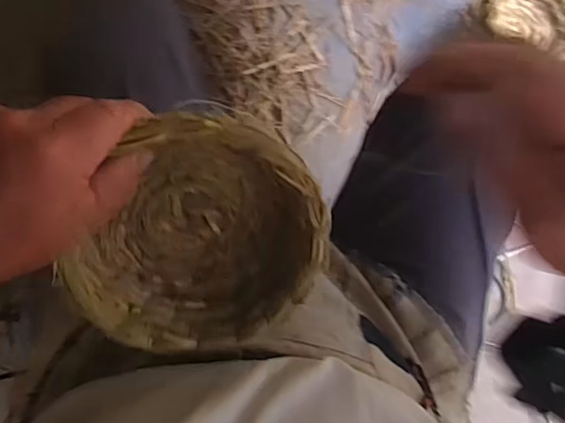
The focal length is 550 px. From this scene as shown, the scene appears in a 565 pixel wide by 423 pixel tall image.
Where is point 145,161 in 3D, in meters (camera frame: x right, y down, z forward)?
(-0.077, -0.028, 0.306)

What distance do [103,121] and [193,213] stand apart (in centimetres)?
11.6

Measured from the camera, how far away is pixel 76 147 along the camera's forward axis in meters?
0.273

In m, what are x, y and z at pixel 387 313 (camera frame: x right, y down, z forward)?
(0.096, 0.093, 0.503)

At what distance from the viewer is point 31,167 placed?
0.258m

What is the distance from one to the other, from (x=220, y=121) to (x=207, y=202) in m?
0.085

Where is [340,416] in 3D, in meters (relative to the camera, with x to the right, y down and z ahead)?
(0.036, 0.129, 0.344)

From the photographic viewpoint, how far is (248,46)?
3.137 feet

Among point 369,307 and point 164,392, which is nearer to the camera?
point 164,392

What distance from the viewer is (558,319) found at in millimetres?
321

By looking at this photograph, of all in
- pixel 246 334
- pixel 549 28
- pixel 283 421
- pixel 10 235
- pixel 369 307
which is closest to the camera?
pixel 10 235

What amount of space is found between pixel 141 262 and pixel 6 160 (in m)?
0.146

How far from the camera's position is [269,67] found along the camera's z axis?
3.148 ft

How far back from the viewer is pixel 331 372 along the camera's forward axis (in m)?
0.362

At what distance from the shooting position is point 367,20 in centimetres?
101.2

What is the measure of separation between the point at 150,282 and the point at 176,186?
74 millimetres

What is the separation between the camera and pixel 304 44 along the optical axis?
3.320ft

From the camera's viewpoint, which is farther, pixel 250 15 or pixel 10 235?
pixel 250 15

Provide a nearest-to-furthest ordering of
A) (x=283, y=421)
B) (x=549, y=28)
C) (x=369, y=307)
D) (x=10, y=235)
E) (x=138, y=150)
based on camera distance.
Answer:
(x=10, y=235) → (x=138, y=150) → (x=283, y=421) → (x=369, y=307) → (x=549, y=28)

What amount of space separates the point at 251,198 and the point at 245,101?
611mm

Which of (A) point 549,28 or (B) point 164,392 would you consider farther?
(A) point 549,28

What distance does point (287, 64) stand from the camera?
1.006 metres

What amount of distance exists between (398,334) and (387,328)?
1.1cm
